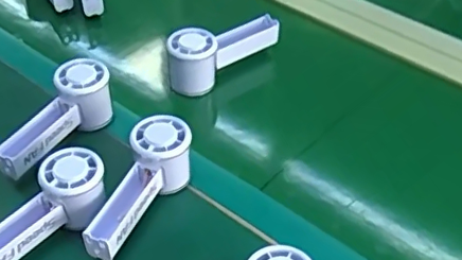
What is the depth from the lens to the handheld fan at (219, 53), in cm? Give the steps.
Edge pixels: (167, 57), (279, 38)
True size across the line of sight ≈ 13.7 cm
Size in pixels = √((279 − 167)² + (57 − 38)²) = 114 px
Focal length ≈ 600 px
Distance from the camera = focal length × true size ÷ size in pixels = 600 × 13.7 ÷ 114 = 72.1 cm
